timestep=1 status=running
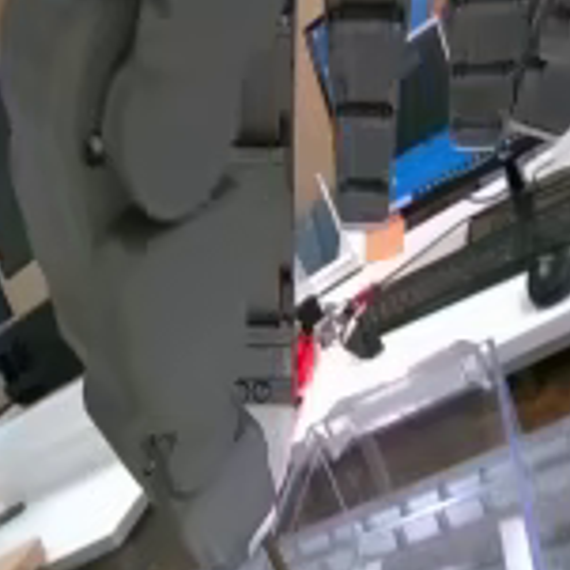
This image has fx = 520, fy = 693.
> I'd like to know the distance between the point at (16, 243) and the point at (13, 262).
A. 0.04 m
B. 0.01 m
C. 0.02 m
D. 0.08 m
A. 0.04 m
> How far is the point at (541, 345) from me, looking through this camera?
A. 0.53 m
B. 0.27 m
A. 0.53 m
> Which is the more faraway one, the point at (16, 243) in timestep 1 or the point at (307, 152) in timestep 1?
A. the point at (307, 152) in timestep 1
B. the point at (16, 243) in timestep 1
A. the point at (307, 152) in timestep 1
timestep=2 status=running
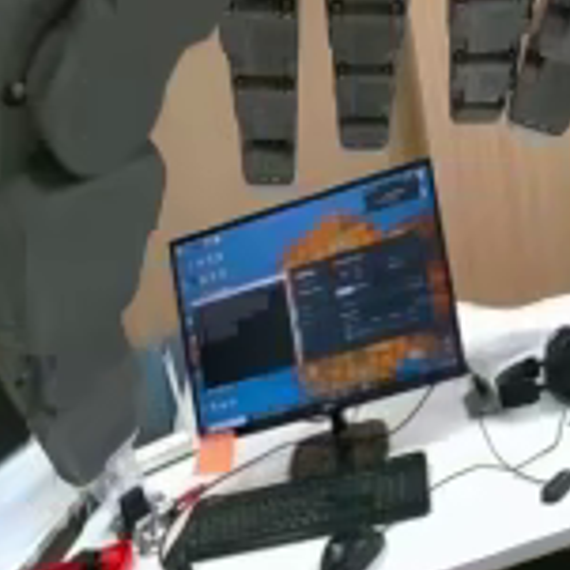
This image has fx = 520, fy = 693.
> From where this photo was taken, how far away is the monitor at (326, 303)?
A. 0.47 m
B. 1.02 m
B. 1.02 m
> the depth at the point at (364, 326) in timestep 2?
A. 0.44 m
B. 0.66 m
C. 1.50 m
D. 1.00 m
D. 1.00 m
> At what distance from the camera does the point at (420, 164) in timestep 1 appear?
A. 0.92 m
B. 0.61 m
A. 0.92 m
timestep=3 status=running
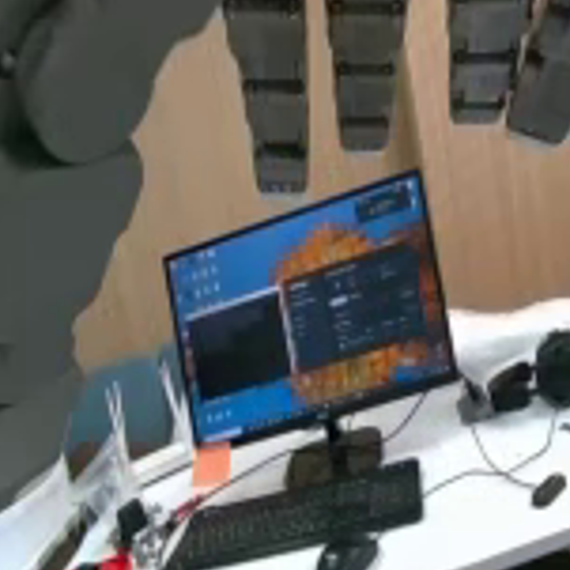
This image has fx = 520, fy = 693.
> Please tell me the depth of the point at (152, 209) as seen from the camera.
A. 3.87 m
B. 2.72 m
B. 2.72 m
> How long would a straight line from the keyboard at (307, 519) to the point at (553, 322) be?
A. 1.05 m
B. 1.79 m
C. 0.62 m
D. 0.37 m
C. 0.62 m
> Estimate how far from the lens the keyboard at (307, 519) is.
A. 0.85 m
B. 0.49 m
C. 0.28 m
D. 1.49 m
A. 0.85 m
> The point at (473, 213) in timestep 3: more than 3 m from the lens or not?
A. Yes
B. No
B. No
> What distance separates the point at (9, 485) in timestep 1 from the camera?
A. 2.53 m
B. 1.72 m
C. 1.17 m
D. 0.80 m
C. 1.17 m
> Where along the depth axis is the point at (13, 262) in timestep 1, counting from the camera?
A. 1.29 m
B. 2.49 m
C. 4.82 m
A. 1.29 m
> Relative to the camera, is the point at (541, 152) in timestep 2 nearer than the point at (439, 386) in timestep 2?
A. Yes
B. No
B. No
